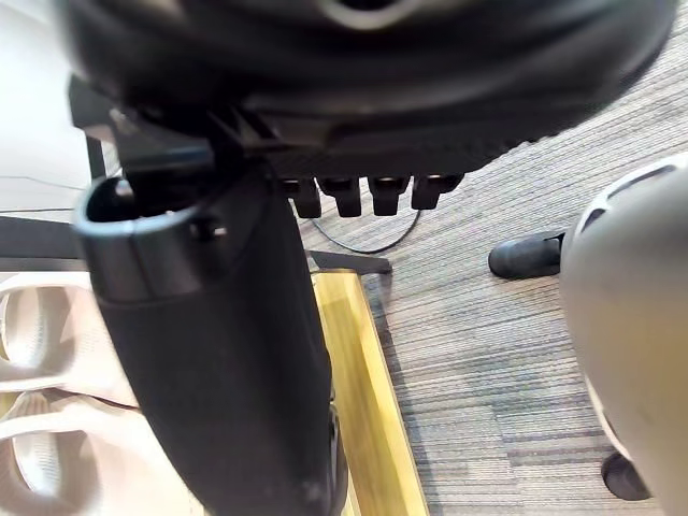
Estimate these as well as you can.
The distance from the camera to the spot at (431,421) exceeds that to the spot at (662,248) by 42.5 cm.
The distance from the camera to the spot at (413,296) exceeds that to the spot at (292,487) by 53.5 cm.
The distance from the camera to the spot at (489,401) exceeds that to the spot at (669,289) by 38.8 cm.
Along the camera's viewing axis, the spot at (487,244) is 53.8 cm out.
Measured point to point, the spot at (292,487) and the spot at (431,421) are 58.6 cm apart.
